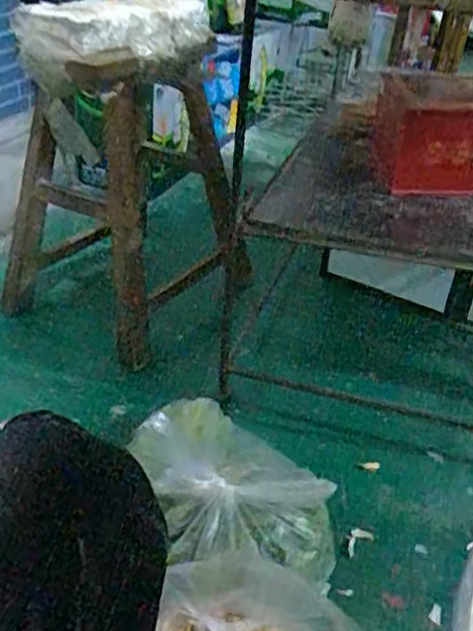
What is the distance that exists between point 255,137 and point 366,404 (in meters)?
1.218

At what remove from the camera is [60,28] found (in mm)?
877

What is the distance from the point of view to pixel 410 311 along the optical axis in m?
1.178

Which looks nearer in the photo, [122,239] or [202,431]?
[202,431]

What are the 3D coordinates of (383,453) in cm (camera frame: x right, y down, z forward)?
(20.1, 18.8, 88.6)

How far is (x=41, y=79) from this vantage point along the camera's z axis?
36.85 inches

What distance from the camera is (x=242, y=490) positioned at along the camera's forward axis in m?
0.690

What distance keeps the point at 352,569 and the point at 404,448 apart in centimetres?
20.5

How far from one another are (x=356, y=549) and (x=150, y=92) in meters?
1.078

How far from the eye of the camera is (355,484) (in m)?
0.877

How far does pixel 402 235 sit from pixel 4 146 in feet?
3.323

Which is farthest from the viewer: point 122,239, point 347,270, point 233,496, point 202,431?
point 347,270

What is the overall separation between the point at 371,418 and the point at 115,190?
0.493 metres

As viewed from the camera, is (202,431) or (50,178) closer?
(202,431)

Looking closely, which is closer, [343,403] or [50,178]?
[343,403]

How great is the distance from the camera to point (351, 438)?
3.036ft

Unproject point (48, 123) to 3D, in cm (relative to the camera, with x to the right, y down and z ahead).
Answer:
(-27.2, -27.9, 96.6)

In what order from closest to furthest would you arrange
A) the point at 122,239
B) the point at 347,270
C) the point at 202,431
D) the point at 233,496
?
the point at 233,496
the point at 202,431
the point at 122,239
the point at 347,270

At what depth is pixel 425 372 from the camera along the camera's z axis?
1112 mm

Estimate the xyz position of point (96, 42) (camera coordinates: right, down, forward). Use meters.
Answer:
(-0.195, -0.380, 0.926)

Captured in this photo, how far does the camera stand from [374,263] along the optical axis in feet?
3.858

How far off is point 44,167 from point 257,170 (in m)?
0.810

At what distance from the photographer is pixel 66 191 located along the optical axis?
1022 millimetres
